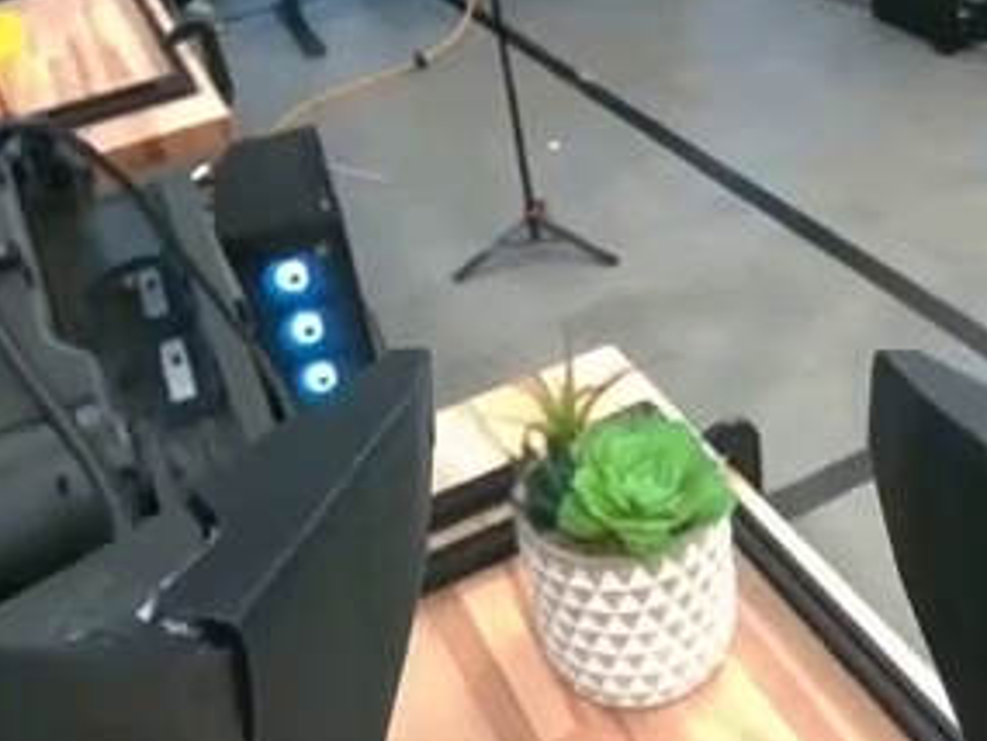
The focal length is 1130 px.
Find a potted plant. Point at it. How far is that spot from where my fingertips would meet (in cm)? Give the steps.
Where the fingertips would meet: at (680, 408), depth ≈ 10.9 cm
Potted plant: at (625, 500), depth ≈ 64.6 cm
Forward = object depth - fingertip depth = 64.6 - 10.9 = 53.7 cm
Right of the fingertips ≈ 2.1 cm
Down from the fingertips ≈ 14.4 cm
Straight-line distance = √(forward² + right² + down²) = √(53.7² + 2.1² + 14.4²) = 55.6 cm
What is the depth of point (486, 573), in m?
0.81
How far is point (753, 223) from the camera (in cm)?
293.9
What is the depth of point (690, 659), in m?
0.69
